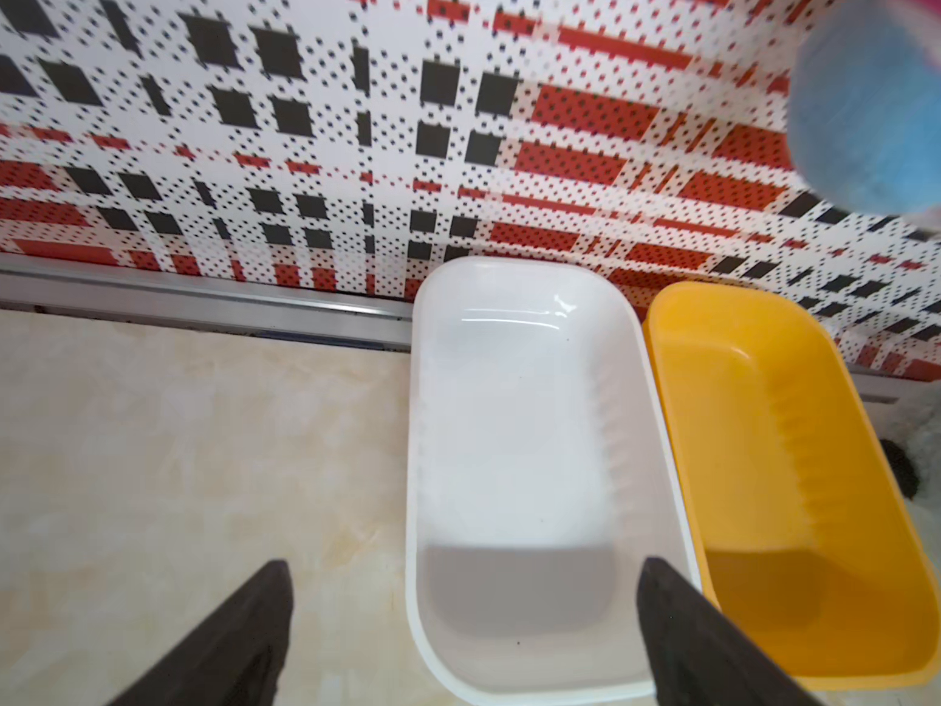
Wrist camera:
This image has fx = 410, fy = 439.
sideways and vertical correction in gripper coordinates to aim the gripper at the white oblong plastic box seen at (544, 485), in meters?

right 0.061, down 0.130

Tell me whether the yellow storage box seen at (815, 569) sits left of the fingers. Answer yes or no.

no

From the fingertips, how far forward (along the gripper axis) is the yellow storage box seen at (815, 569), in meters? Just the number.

0.141

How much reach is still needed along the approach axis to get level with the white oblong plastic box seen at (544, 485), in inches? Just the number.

6.3

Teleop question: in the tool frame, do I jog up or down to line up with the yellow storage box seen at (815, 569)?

down

